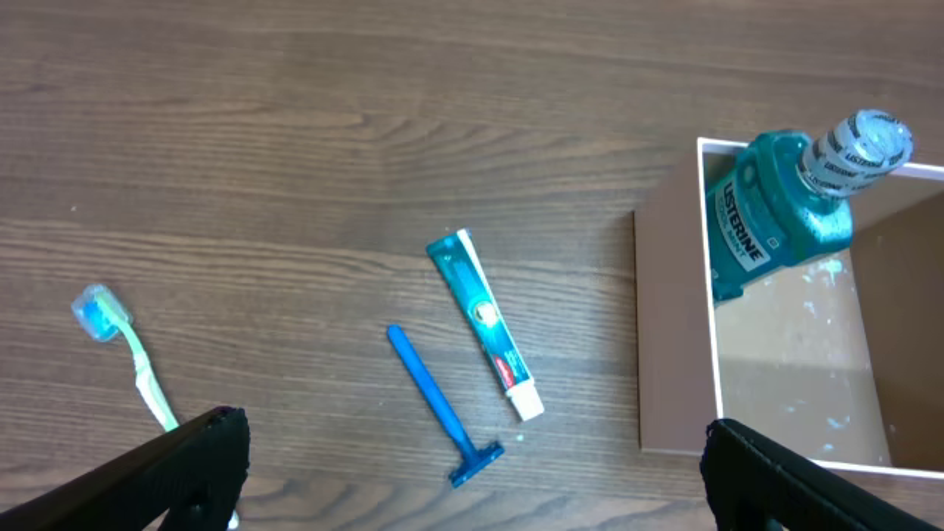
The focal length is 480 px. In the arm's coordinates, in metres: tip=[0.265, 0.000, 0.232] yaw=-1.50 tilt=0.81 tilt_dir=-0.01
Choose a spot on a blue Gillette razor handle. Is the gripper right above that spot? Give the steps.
Blue Gillette razor handle: pixel (477, 457)
Where the gripper would land: (441, 441)
Error right in the picture: about 0.023 m
Error up in the picture: about -0.010 m
Picture right, in the arm's axes = (cos(yaw), sin(yaw)) = (cos(-1.50), sin(-1.50)) = (0.071, -0.997)
Picture up, in the arm's axes = (-sin(yaw), cos(yaw)) = (0.997, 0.071)
Move = error right * picture right + error up * picture up = 0.023 * (0.071, -0.997) + (-0.010) * (0.997, 0.071) = (-0.008, -0.024) m
Goal = tip + move = (0.265, 0.000) + (-0.008, -0.024) = (0.257, -0.024) m
Length of the move = sqrt((-0.008)^2 + (-0.024)^2) = 0.025 m
Lined up (within 0.02 m)? 0.025 >= 0.02, so no
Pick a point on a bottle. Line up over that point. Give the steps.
Bottle: pixel (778, 211)
Where the gripper would land: (441, 441)
Error right in the picture: about 0.171 m
Error up in the picture: about 0.114 m
Picture right, in the arm's axes = (cos(yaw), sin(yaw)) = (cos(-1.50), sin(-1.50)) = (0.071, -0.997)
Picture up, in the arm's axes = (-sin(yaw), cos(yaw)) = (0.997, 0.071)
Move = error right * picture right + error up * picture up = 0.171 * (0.071, -0.997) + 0.114 * (0.997, 0.071) = (0.126, -0.162) m
Goal = tip + move = (0.265, 0.000) + (0.126, -0.162) = (0.391, -0.162) m
Length of the move = sqrt(0.126^2 + (-0.162)^2) = 0.205 m
Lined up to begin with (within 0.02 m)? 0.205 >= 0.02, so no
